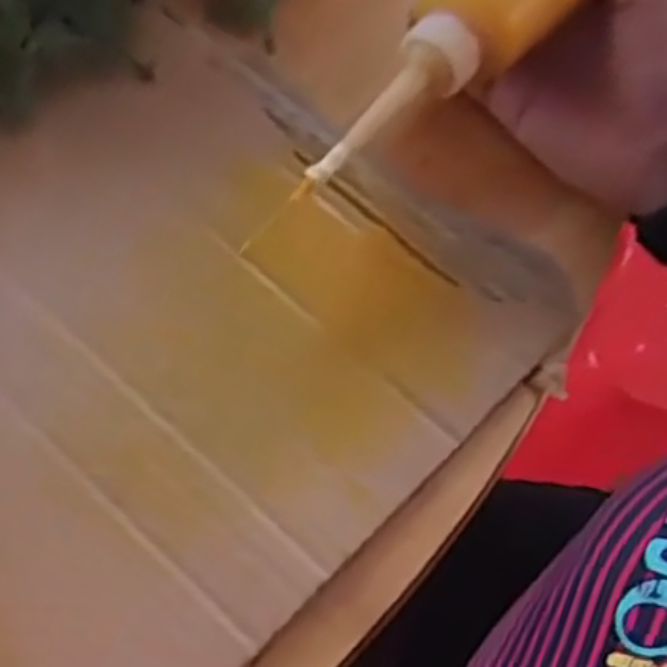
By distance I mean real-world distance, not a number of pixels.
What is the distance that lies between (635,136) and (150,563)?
0.834 ft

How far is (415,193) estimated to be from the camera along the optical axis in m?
0.460

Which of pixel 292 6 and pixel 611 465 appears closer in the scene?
pixel 292 6

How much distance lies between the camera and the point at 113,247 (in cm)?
42.9

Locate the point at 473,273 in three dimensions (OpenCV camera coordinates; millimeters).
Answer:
(58, -25, 444)

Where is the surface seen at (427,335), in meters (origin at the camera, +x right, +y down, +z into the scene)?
(0.037, 0.001, 0.425)

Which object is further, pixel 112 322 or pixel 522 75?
pixel 522 75

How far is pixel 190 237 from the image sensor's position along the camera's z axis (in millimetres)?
433

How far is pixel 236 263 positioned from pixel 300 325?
0.037 meters

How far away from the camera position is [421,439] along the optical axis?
1.336 ft

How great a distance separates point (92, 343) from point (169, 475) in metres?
0.064

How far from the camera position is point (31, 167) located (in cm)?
43.6

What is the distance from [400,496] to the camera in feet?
1.303

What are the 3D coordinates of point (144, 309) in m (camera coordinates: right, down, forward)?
(-0.077, -0.010, 0.418)

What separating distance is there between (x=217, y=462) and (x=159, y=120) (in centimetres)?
16.1

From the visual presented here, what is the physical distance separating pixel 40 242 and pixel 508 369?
199 mm

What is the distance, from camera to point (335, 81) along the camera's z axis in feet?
1.630

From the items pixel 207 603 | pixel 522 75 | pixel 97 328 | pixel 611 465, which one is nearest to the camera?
pixel 207 603

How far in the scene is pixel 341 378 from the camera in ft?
1.361

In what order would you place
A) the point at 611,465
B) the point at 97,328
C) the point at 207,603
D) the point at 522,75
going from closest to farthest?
the point at 207,603
the point at 97,328
the point at 522,75
the point at 611,465

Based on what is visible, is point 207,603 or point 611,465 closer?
point 207,603

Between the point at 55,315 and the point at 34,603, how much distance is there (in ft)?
0.384

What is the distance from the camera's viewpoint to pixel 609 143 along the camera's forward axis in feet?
1.434
